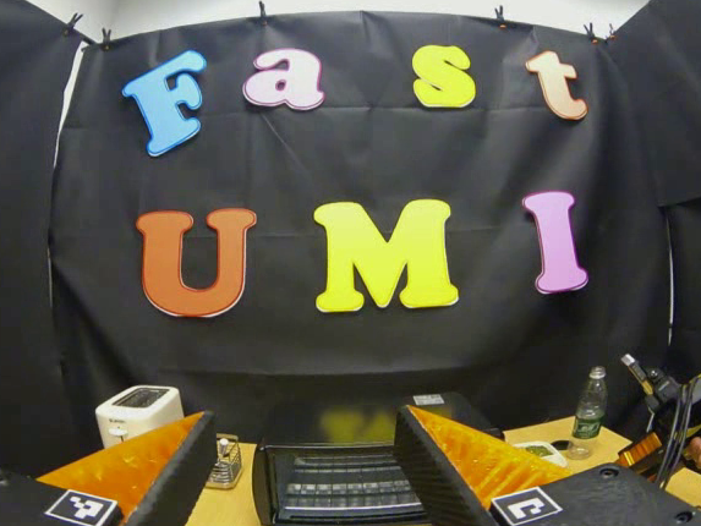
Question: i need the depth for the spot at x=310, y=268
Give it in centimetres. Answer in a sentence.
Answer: The spot at x=310, y=268 appears at a camera distance of 91.6 centimetres.

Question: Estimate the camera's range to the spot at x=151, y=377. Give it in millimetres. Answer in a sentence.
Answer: From the viewpoint of this photo, the spot at x=151, y=377 is 837 millimetres away.

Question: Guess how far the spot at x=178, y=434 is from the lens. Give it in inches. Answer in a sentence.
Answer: The z-distance from the camera to the spot at x=178, y=434 is 4.5 inches.

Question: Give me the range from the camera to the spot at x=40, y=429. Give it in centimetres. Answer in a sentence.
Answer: Seen from the camera, the spot at x=40, y=429 lies at a depth of 67.2 centimetres.

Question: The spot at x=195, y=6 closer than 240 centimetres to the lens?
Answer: Yes

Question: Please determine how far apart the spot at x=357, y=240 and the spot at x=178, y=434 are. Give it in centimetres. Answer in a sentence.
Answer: The 3D distance between the spot at x=357, y=240 and the spot at x=178, y=434 comes to 83.4 centimetres.

